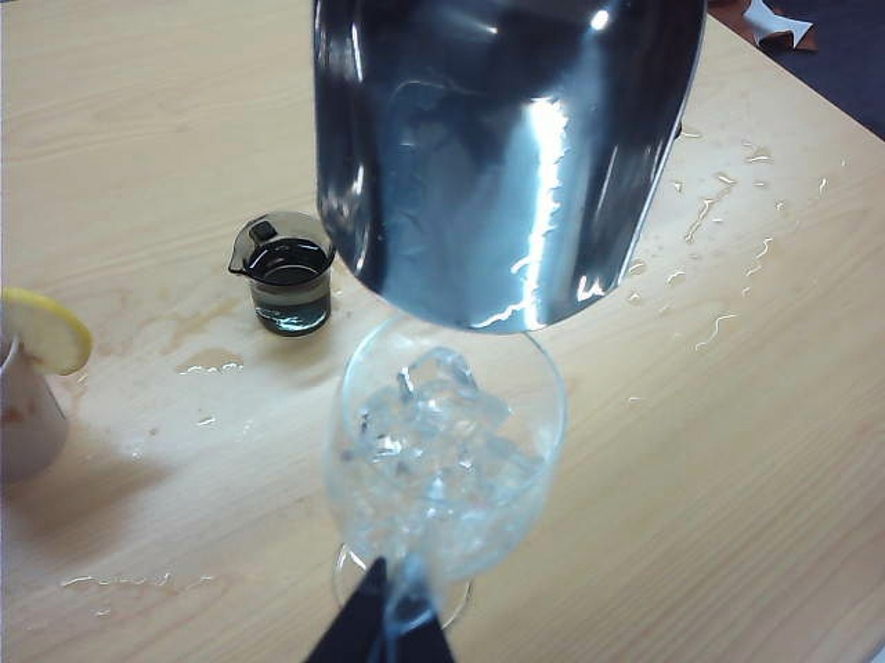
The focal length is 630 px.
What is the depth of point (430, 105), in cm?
16.5
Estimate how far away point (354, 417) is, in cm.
38.4
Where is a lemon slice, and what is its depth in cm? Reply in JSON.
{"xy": [49, 329], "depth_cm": 29.2}
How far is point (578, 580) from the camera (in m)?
0.349
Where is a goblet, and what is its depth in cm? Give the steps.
Pixel: (555, 401)
Endpoints: (326, 449), (546, 491)
Span in pixels = √((546 - 326)² + (491 - 449)²) = 224 px
Real span ≈ 13.4 cm
Distance = focal length · real span / span in pixels = 630 · 13.4 / 224 = 37.7 cm
